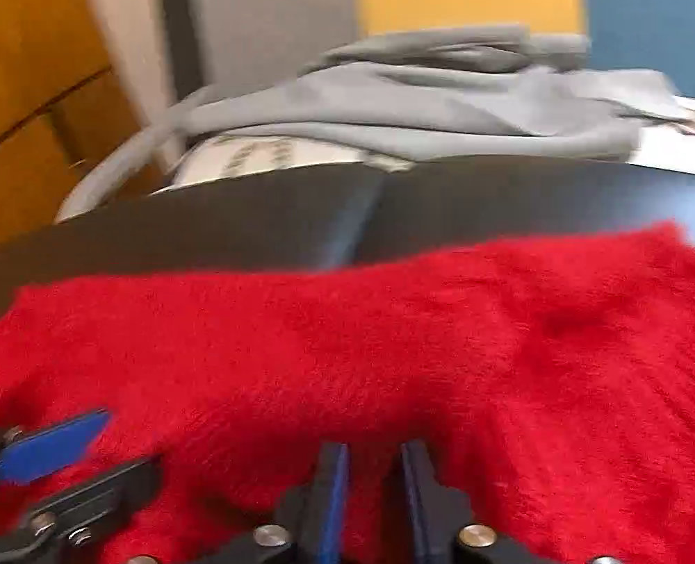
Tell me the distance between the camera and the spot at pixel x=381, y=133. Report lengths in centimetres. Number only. 55.1
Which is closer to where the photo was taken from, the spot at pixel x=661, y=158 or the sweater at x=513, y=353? sweater at x=513, y=353
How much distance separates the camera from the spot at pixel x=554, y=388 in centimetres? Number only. 11.8
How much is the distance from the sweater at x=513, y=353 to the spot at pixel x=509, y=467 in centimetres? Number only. 3.6
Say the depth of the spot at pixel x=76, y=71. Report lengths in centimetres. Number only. 101.4
